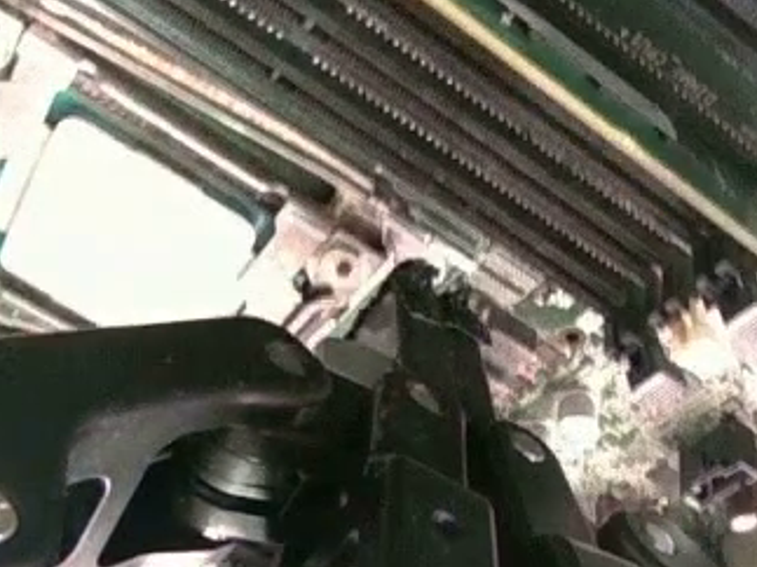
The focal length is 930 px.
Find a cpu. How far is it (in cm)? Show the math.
Position in the image: (127, 228)
Endpoints: (28, 184), (230, 304)
Size in pixels = sqrt((230 - 28)^2 + (304 - 184)^2) = 235 px
Real size ≈ 4.1 cm
Distance from the camera = focal length * real size / size in pixels = 930 * 4.1 / 235 = 16.2 cm
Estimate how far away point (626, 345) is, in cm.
15.7
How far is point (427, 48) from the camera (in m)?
0.136
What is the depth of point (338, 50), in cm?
14.0
